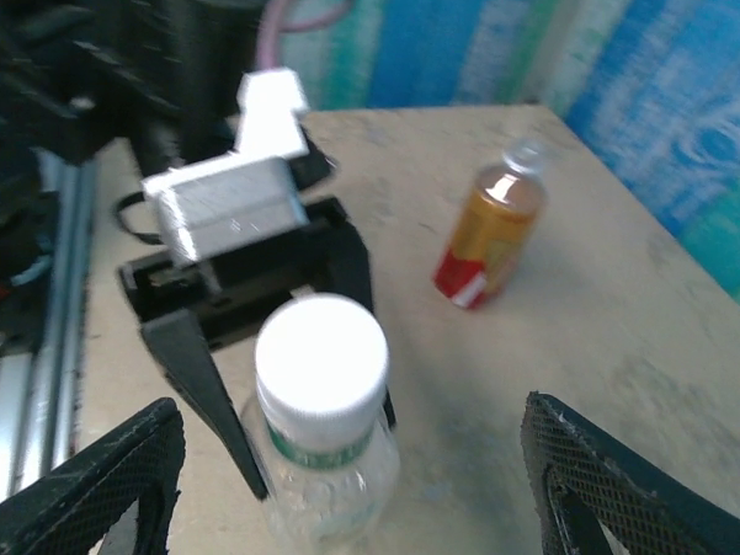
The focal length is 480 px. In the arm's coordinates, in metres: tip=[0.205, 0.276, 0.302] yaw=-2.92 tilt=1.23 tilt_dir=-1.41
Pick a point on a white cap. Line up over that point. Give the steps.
White cap: at (323, 357)
Spot straight below the gripper: (306, 548)
Error right in the picture ≈ -0.003 m
Error up in the picture ≈ 0.031 m
Picture right, in the arm's axes = (cos(yaw), sin(yaw)) = (cos(-2.92), sin(-2.92)) = (-0.976, -0.220)
Picture up, in the arm's axes = (-sin(yaw), cos(yaw)) = (0.220, -0.976)
Move = error right × picture right + error up × picture up = -0.003 × (-0.976, -0.220) + 0.031 × (0.220, -0.976) = (0.010, -0.030) m
New position = tip + move = (0.205, 0.276) + (0.010, -0.030) = (0.215, 0.246) m
Length of the move = √(0.010² + (-0.030)²) = 0.032 m
Lined up before moving (within 0.02 m)? 0.032 ≥ 0.02, so no
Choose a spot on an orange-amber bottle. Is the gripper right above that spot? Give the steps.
Orange-amber bottle: at (506, 203)
Spot straight below the gripper: (306, 548)
Error right in the picture ≈ 0.157 m
Error up in the picture ≈ 0.269 m
Picture right, in the arm's axes = (cos(yaw), sin(yaw)) = (cos(-2.92), sin(-2.92)) = (-0.976, -0.220)
Picture up, in the arm's axes = (-sin(yaw), cos(yaw)) = (0.220, -0.976)
Move = error right × picture right + error up × picture up = 0.157 × (-0.976, -0.220) + 0.269 × (0.220, -0.976) = (-0.094, -0.297) m
New position = tip + move = (0.205, 0.276) + (-0.094, -0.297) = (0.111, -0.021) m
Length of the move = √((-0.094)² + (-0.297)²) = 0.312 m
Lined up (within 0.02 m)? 0.312 ≥ 0.02, so no
